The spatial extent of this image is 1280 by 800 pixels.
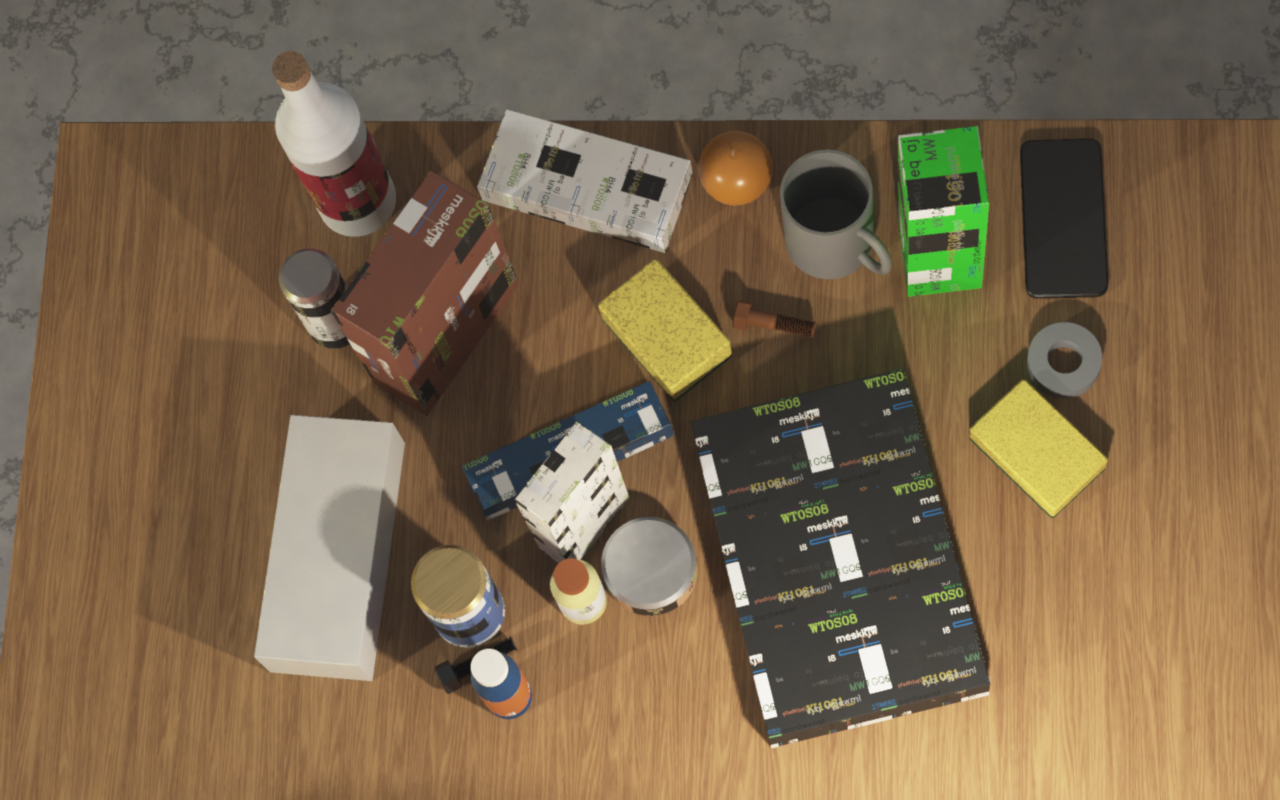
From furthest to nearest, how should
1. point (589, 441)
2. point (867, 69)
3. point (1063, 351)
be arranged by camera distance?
point (867, 69), point (1063, 351), point (589, 441)

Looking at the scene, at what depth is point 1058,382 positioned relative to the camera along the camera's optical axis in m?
2.425

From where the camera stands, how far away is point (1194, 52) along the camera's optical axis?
3.517 meters

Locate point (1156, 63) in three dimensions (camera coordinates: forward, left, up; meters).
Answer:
(3.518, -0.679, 0.442)

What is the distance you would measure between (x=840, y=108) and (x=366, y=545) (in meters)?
1.360

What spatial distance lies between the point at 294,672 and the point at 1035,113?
59.38 inches

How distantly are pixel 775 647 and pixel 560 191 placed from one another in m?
0.483

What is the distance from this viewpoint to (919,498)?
2.372 metres

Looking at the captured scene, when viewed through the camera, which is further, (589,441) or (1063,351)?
(1063,351)

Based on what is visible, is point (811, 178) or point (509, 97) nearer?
point (811, 178)

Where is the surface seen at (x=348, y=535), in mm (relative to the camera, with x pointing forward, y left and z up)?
(2392, 260, -121)

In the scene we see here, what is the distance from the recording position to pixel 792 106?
3.546 m

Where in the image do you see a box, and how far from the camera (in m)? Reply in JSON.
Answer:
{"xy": [942, 210], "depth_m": 2.285}

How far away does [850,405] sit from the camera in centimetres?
240.4

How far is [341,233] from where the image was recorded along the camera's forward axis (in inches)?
100.44

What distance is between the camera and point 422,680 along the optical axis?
2.414m

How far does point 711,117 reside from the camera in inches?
139.84

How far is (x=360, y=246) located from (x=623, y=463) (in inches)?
13.22
